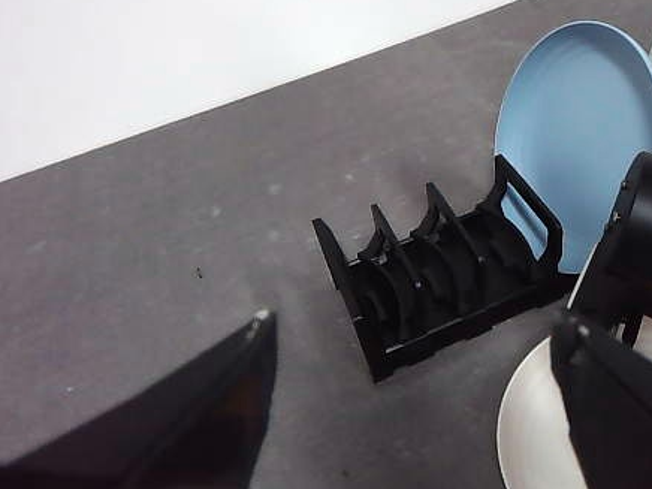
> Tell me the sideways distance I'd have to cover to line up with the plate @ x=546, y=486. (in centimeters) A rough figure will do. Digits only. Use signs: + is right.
+9
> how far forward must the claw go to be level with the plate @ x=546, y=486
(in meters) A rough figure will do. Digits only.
0.24
